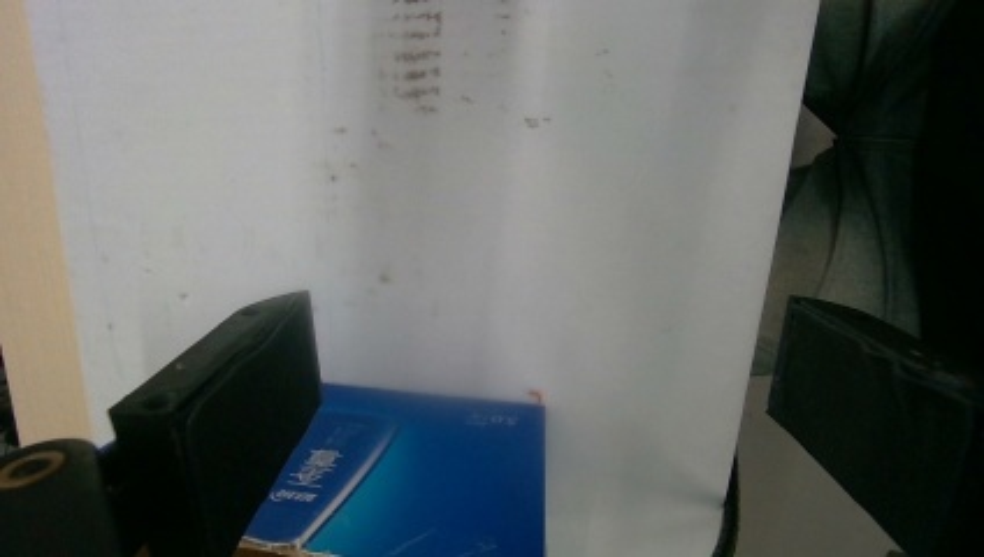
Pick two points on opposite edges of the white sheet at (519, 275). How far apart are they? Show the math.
Physical size ≈ 50.0 cm
Edges: (67, 270), (766, 279)
Size in pixels = √((766 - 67)² + (279 - 270)²) = 699 px
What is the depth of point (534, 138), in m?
0.323
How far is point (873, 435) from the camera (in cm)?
7.3
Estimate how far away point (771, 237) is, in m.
0.325
